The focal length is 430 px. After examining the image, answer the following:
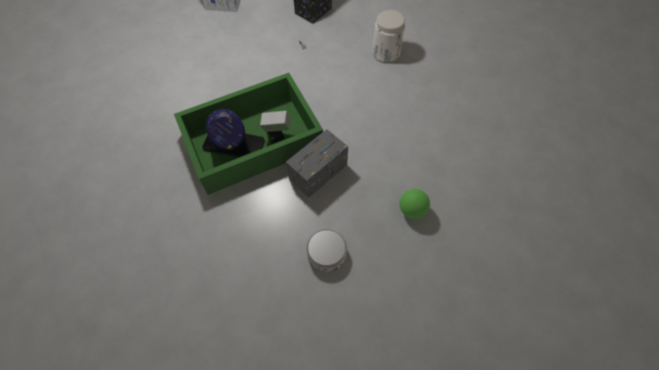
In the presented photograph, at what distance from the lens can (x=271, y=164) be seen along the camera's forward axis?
1.007 meters

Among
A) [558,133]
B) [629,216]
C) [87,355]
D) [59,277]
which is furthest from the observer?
[558,133]

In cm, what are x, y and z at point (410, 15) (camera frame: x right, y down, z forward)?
(24.6, -51.5, 128.7)

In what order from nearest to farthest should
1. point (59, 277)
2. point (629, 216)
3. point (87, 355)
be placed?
1. point (87, 355)
2. point (59, 277)
3. point (629, 216)

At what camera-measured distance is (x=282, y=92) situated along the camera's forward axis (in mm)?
1108

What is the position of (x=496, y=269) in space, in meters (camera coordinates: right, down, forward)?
(0.354, 0.180, 0.899)

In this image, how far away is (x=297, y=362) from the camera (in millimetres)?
814

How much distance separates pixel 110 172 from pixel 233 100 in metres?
0.341

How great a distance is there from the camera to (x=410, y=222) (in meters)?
0.954

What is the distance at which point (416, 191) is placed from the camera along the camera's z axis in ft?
3.021

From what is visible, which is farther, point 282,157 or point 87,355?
point 282,157

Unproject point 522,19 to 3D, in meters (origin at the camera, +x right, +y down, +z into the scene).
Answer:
(0.578, -0.496, 1.273)

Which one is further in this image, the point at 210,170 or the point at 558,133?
the point at 558,133

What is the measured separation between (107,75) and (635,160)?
4.547ft

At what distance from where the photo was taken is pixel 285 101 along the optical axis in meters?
1.122

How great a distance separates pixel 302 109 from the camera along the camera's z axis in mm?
1043

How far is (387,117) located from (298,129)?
0.232 m

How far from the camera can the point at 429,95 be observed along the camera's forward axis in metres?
1.133

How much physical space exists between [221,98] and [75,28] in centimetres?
60.2

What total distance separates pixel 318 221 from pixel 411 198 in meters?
0.211

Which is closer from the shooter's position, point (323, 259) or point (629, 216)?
point (323, 259)

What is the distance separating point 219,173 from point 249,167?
0.233 feet

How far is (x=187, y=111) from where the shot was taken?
1.018m
